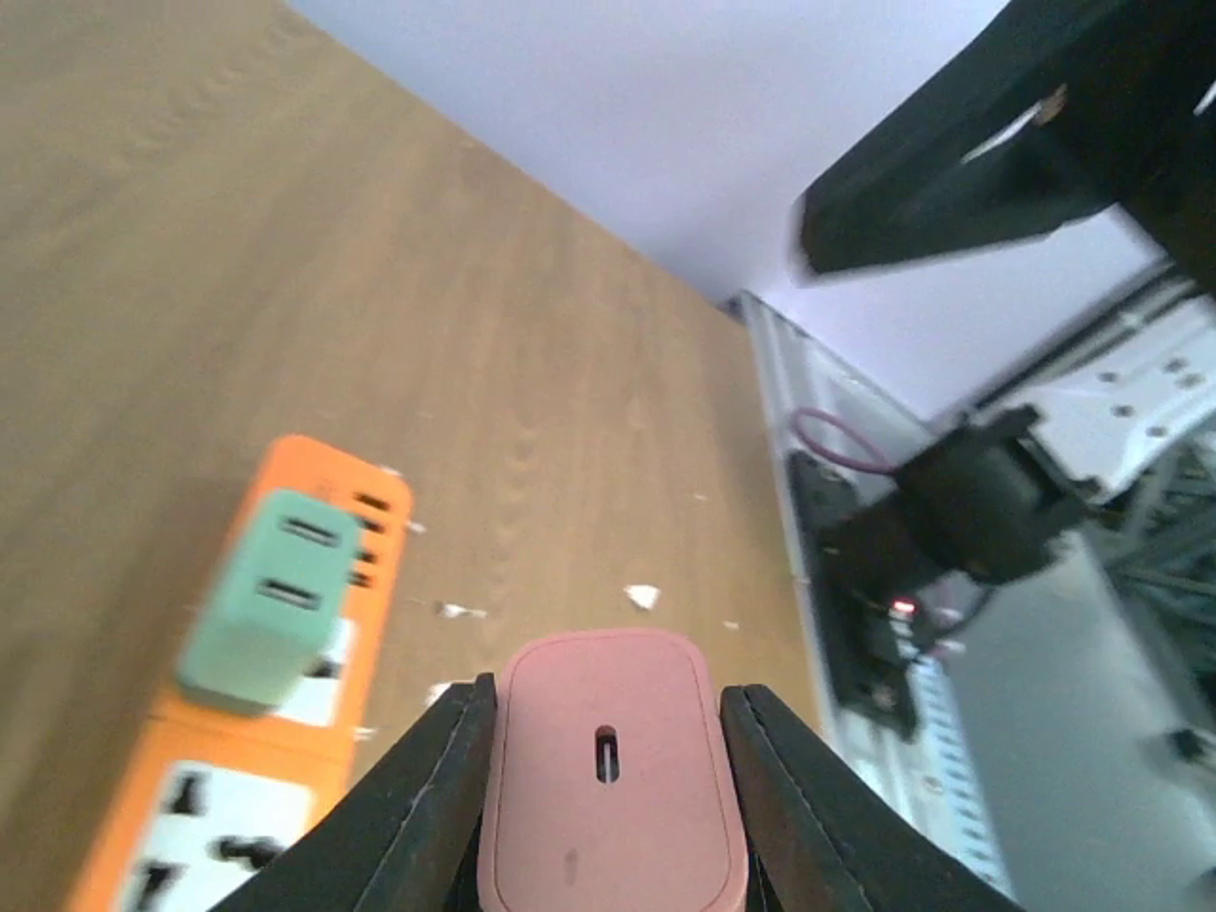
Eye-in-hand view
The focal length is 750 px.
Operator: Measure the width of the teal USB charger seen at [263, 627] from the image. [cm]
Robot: 2.9 centimetres
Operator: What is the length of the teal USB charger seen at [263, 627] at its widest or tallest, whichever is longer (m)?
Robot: 0.055 metres
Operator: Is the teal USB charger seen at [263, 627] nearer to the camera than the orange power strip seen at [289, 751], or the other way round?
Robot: the teal USB charger
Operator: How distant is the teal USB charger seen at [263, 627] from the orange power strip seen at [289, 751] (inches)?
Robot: 2.0 inches
